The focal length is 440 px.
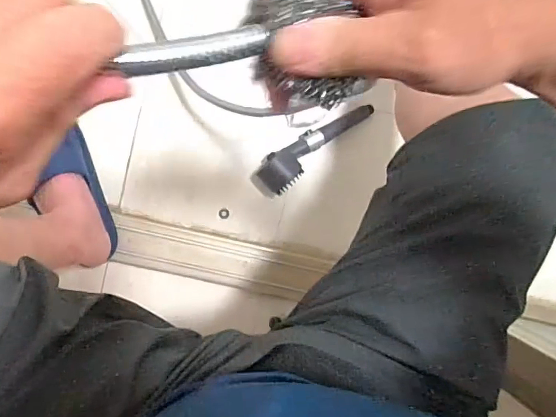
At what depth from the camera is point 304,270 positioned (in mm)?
803

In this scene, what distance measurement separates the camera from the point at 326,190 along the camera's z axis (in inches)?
33.63

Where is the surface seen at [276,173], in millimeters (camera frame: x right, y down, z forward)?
(-5, -59, 761)

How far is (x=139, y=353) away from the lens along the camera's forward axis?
0.419m

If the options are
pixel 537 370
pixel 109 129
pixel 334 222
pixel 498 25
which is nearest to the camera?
pixel 498 25

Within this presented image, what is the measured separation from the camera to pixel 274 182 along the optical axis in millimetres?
762

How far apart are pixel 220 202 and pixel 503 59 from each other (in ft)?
2.132

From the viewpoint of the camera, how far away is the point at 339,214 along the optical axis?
850 mm

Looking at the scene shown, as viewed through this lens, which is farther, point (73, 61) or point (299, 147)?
point (299, 147)

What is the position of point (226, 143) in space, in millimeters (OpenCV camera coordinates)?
(-97, -120, 811)

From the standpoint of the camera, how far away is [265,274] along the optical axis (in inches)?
32.22

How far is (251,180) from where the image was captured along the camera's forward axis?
0.818 meters

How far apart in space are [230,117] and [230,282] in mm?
308

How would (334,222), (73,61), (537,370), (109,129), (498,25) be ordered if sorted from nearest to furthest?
(73,61) < (498,25) < (537,370) < (109,129) < (334,222)

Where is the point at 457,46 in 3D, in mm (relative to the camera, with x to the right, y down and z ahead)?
(77, -70, 199)

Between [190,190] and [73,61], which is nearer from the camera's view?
[73,61]

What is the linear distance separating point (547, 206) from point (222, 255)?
1.725 ft

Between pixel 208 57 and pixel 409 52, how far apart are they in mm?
89

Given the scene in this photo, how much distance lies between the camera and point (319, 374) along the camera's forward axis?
40.8 cm

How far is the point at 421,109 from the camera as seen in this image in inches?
23.14

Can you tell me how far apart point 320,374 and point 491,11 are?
322mm

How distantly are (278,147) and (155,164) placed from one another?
229mm

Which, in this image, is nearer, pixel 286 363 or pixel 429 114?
pixel 286 363
